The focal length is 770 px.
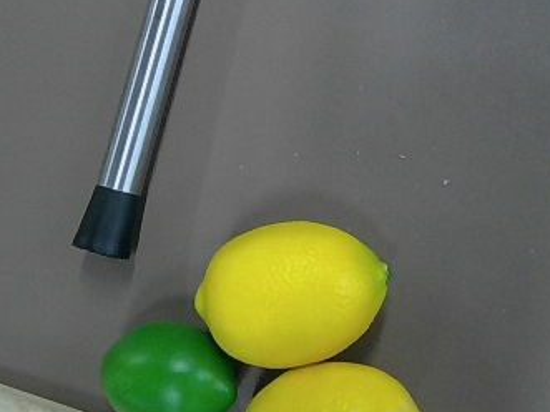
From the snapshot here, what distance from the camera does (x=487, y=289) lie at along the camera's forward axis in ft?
1.254

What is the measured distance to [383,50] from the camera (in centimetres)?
40.1

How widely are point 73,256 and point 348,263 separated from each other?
0.559 feet

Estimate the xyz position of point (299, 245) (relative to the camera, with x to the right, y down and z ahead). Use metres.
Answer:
(0.011, 0.018, 0.355)

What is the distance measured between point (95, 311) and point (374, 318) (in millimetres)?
161

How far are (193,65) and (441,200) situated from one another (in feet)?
0.504

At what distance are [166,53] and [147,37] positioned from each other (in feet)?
0.048

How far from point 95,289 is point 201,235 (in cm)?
7.0

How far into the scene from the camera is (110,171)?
0.409 m

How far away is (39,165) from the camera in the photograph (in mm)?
447

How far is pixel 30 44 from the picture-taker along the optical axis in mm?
455

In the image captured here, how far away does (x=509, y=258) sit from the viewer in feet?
1.249

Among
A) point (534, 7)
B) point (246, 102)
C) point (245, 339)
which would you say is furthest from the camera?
point (246, 102)

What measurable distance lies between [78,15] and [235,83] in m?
0.109

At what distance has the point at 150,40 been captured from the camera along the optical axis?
413mm

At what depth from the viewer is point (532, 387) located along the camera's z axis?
1.230 ft

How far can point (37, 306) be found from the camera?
0.442m

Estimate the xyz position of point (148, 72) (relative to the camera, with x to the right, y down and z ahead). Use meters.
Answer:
(-0.069, -0.073, 0.412)

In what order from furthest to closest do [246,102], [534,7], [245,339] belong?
1. [246,102]
2. [534,7]
3. [245,339]

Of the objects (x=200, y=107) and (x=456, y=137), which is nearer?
(x=456, y=137)

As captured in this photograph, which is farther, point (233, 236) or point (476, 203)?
point (233, 236)

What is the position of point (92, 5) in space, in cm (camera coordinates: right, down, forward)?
(-10.9, -11.9, 44.6)
